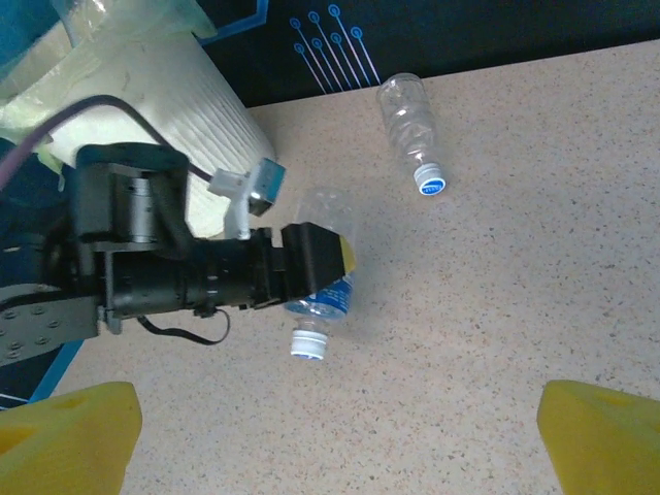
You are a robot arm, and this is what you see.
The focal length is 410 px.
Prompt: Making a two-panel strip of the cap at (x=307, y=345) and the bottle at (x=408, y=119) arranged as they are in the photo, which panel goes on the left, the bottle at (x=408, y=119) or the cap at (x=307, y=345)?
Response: the cap

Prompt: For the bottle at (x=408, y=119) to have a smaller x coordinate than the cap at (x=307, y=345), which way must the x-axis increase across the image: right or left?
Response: left

